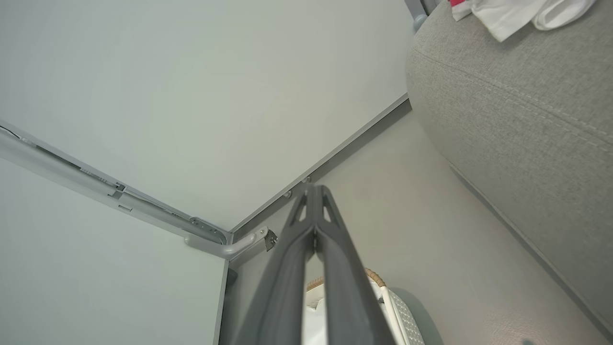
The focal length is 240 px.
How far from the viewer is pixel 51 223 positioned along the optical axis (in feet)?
1.726

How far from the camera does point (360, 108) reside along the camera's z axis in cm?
69.8

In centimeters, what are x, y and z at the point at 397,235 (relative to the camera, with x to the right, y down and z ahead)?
(21.4, 14.8, 55.2)

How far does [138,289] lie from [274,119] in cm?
58.1

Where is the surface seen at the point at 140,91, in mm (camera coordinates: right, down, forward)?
(-426, -208, 587)

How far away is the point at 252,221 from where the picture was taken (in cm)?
100.0

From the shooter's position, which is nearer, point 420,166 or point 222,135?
point 420,166

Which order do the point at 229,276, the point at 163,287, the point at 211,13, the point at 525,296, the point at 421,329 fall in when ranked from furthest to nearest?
the point at 229,276, the point at 163,287, the point at 211,13, the point at 421,329, the point at 525,296

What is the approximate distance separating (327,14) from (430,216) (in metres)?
0.522

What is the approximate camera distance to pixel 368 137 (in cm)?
81.1

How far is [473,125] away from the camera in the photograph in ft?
0.818

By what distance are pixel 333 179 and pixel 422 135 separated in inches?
12.37

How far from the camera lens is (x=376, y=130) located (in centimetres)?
80.4

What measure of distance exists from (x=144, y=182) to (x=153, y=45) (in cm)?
44.0

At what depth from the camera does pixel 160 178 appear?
76.4 cm

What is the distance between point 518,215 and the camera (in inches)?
10.19

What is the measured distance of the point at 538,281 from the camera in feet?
1.136

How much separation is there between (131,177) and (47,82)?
324mm

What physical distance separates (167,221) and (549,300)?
960 millimetres

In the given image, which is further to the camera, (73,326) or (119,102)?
(119,102)

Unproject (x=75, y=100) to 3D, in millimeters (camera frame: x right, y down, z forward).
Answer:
(-590, -183, 569)

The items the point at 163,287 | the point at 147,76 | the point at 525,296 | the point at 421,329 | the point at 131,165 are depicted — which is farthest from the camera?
the point at 131,165

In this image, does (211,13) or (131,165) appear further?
(131,165)
